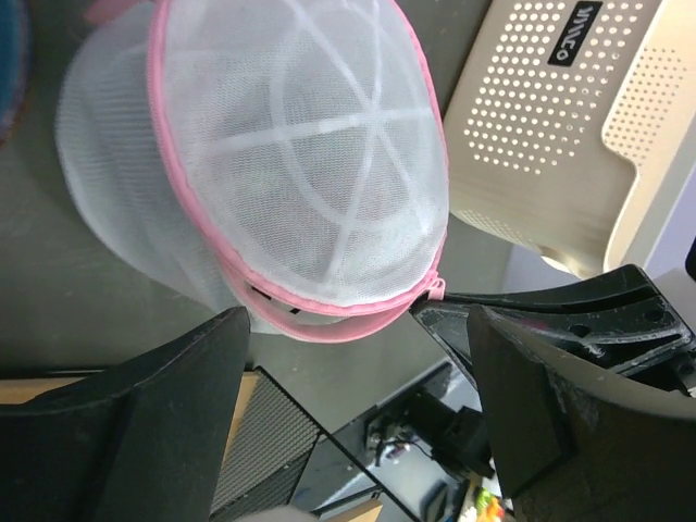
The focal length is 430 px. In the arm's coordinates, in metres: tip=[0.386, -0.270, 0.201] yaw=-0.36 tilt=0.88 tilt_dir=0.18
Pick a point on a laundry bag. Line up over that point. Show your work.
Laundry bag: at (252, 151)
Going straight down, the gripper lands at: (318, 295)
Offset right in the image ≈ -0.008 m
Offset up in the image ≈ 0.053 m
Image right, in the arm's axes = (cos(yaw), sin(yaw)) = (cos(-0.36), sin(-0.36)) = (0.936, -0.352)
Image up, in the arm's axes = (-sin(yaw), cos(yaw)) = (0.352, 0.936)
Move = offset right · image right + offset up · image up = -0.008 · (0.936, -0.352) + 0.053 · (0.352, 0.936) = (0.011, 0.052) m
Target = tip + move = (0.386, -0.270) + (0.011, 0.052) = (0.397, -0.218) m
Length of the move = √(0.011² + 0.052²) = 0.053 m
Lined up to begin with (within 0.02 m)? 0.053 ≥ 0.02, so no
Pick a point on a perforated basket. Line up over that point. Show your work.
Perforated basket: at (569, 119)
Going straight down, the gripper lands at: (318, 295)
Offset right in the image ≈ 0.300 m
Offset up in the image ≈ 0.030 m
Image right, in the arm's axes = (cos(yaw), sin(yaw)) = (cos(-0.36), sin(-0.36)) = (0.936, -0.352)
Image up, in the arm's axes = (-sin(yaw), cos(yaw)) = (0.352, 0.936)
Move = offset right · image right + offset up · image up = 0.300 · (0.936, -0.352) + 0.030 · (0.352, 0.936) = (0.291, -0.078) m
Target = tip + move = (0.386, -0.270) + (0.291, -0.078) = (0.677, -0.348) m
Length of the move = √(0.291² + (-0.078)²) = 0.301 m
Lined up to begin with (within 0.02 m)? 0.301 ≥ 0.02, so no
